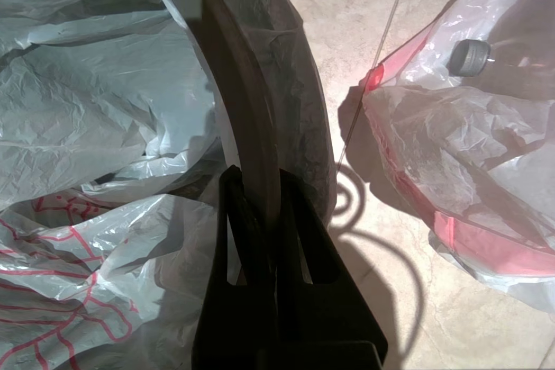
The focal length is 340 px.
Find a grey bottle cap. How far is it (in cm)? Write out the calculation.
Location: (470, 56)
Endpoints: (466, 76), (472, 39)
Size in the image = sqrt((472 - 466)^2 + (76 - 39)^2) = 37 px
Actual size: about 2.9 cm
Distance from the camera = focal length * actual size / size in the image = 340 * 2.9 / 37 = 26.6 cm
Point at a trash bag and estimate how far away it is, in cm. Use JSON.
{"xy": [476, 143], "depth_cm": 15.1}
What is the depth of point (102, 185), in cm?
24.7
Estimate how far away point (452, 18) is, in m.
0.284
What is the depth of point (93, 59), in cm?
22.9
